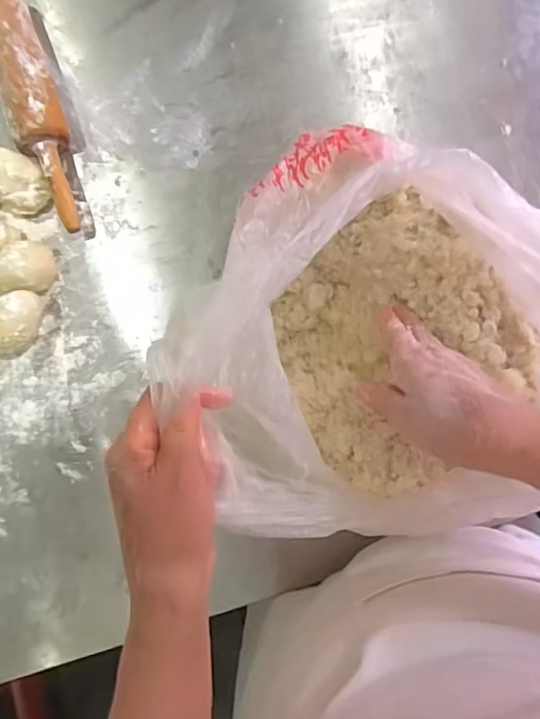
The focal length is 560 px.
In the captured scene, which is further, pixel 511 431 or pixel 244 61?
pixel 244 61

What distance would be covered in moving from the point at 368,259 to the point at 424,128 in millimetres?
186

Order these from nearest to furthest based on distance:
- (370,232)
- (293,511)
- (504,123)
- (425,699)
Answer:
(425,699) → (293,511) → (370,232) → (504,123)

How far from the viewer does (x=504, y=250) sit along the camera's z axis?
0.401 metres

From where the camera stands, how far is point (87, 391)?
566 mm

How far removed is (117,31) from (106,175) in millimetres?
152

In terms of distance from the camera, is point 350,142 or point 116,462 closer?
point 116,462

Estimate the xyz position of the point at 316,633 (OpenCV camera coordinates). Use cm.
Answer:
(3.2, 19.3, 41.6)

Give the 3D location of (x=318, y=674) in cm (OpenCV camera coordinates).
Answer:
(3.0, 19.7, 37.1)

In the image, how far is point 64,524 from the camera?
0.585 m

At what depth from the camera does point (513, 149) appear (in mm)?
552

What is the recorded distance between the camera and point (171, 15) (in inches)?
21.79

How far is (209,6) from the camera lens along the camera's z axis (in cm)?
55.1

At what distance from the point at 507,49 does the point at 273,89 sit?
0.235 m

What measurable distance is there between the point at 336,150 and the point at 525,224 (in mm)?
143

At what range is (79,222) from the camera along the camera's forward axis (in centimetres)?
54.7

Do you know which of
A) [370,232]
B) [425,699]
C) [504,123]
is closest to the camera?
[425,699]

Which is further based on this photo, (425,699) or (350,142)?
(350,142)

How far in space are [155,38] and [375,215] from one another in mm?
316

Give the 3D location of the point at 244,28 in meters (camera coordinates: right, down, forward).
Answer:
(-0.026, -0.338, 0.551)

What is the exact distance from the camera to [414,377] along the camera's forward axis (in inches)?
15.11

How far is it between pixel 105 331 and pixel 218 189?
0.605 ft

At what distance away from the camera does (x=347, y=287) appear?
1.684 ft
